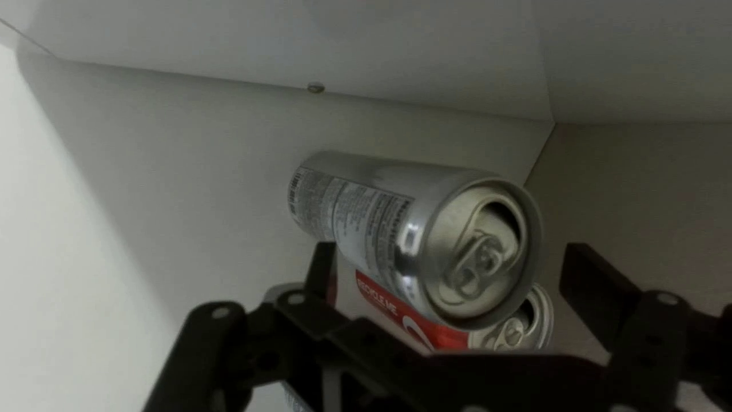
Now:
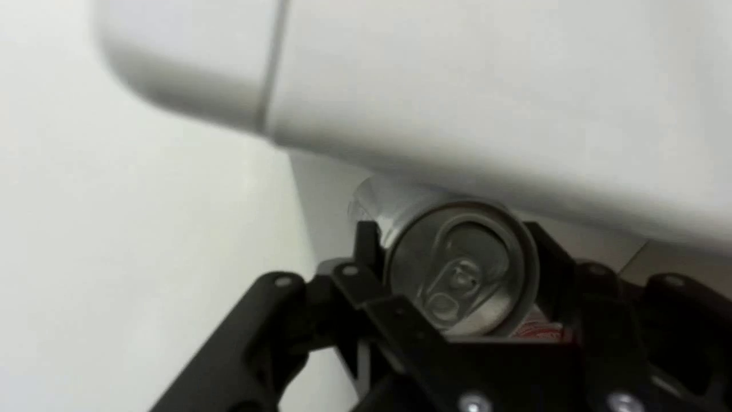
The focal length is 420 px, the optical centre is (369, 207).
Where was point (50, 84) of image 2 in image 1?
out of view
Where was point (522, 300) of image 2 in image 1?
moved
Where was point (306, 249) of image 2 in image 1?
[101, 228]
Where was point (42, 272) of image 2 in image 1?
out of view
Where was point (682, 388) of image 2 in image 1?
on the gripper
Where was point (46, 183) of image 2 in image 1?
out of view
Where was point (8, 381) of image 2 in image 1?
out of view
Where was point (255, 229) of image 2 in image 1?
out of view
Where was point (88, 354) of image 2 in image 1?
out of view
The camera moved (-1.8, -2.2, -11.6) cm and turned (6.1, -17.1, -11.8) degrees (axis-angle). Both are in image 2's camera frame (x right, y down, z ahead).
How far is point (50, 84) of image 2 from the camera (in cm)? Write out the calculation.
Same point in image 1: out of view, so can't triangulate
Estimated depth ≈ 33.1 cm
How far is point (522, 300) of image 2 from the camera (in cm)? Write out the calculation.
Same point in image 1: it moved, so can't triangulate
Estimated depth ≈ 15.8 cm
